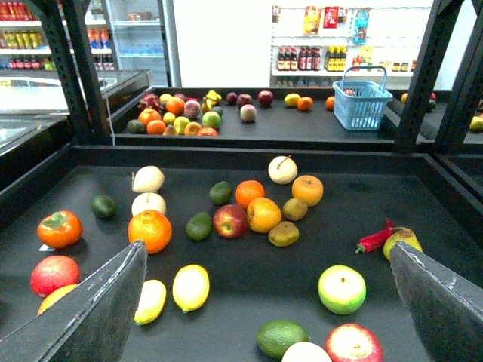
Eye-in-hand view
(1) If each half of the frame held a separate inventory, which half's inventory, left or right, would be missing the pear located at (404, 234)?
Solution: left
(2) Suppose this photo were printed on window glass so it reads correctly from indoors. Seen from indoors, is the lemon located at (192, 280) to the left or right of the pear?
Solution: left
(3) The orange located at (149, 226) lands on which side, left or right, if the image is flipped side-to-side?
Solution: right
